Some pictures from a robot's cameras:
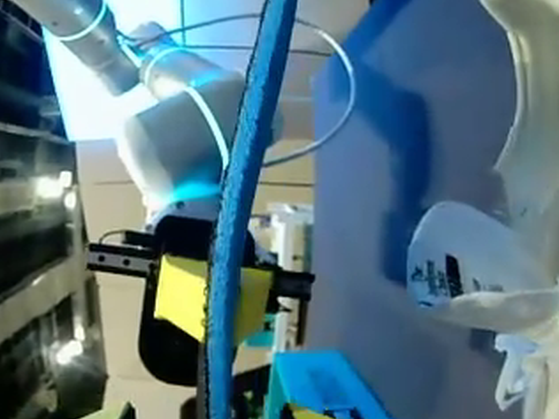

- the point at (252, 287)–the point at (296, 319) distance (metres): 1.96
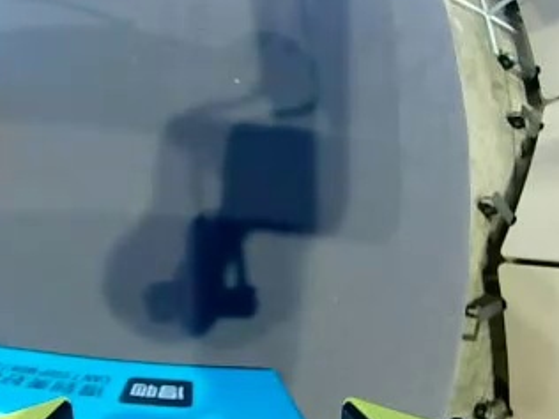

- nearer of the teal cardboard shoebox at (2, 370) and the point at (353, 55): teal cardboard shoebox at (2, 370)
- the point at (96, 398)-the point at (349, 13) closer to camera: point at (96, 398)
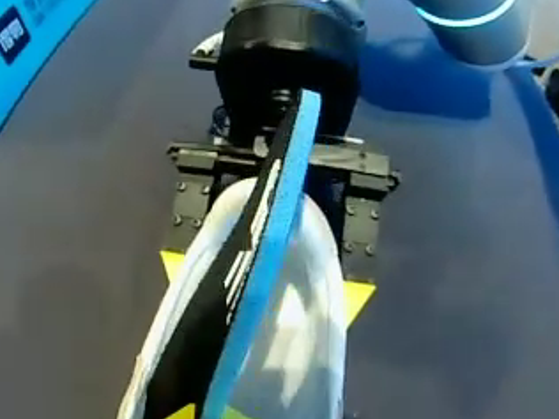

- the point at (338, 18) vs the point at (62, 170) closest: point at (338, 18)
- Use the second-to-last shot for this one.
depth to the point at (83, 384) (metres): 0.25
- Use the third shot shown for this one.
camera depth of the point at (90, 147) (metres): 0.30
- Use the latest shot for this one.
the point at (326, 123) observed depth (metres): 0.19
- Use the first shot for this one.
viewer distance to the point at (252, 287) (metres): 0.14
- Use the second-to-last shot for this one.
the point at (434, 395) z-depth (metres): 0.39
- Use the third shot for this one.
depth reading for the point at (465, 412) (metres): 0.21
